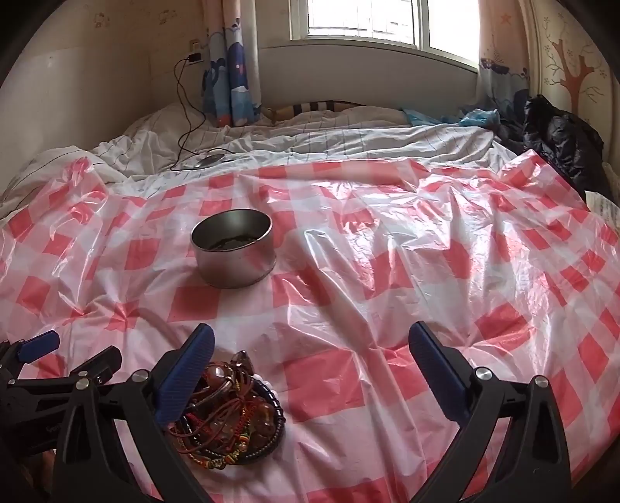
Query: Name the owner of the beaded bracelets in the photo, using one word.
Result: Unknown
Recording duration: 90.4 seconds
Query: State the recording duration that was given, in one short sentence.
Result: The recording duration is 90.4 seconds.
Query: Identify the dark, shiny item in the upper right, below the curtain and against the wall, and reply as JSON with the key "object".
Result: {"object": "black puffy jacket"}
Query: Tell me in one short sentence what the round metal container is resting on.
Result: The metal container is resting on a red and white checked plastic sheet.
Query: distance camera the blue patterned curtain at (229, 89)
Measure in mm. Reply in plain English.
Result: Measured from the camera, the blue patterned curtain at (229, 89) is 725 mm away.
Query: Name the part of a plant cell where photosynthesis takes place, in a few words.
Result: In the chloroplasts
